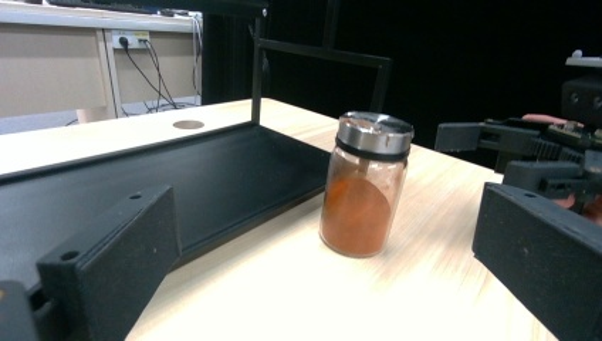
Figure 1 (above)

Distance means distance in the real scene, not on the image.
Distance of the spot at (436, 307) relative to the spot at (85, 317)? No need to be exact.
Approximately 222 mm
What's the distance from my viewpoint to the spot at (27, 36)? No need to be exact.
Approximately 1213 mm
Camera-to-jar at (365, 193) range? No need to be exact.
Approximately 225 mm
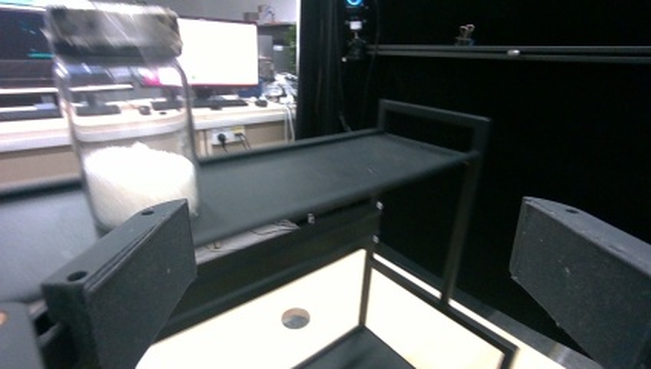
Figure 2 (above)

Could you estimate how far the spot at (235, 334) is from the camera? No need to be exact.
Approximately 507 mm
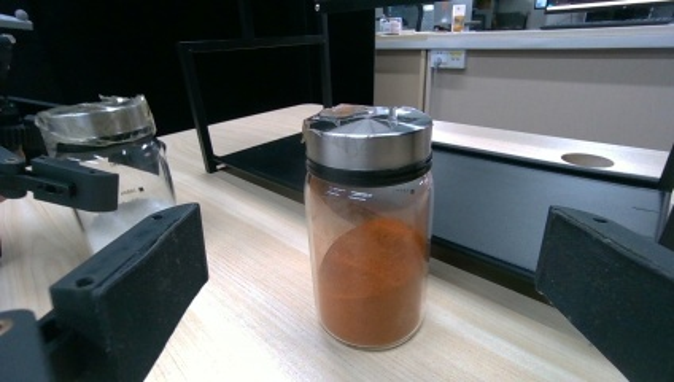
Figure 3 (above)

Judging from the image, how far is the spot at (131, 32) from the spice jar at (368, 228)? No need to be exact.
Approximately 1442 mm
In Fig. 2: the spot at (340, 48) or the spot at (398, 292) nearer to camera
The spot at (398, 292)
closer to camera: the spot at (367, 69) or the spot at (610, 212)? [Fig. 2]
The spot at (610, 212)
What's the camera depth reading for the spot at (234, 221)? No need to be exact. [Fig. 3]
Approximately 334 mm
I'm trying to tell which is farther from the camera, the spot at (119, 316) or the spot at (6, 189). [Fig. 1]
The spot at (6, 189)
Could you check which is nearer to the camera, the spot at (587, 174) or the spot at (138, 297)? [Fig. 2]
The spot at (138, 297)
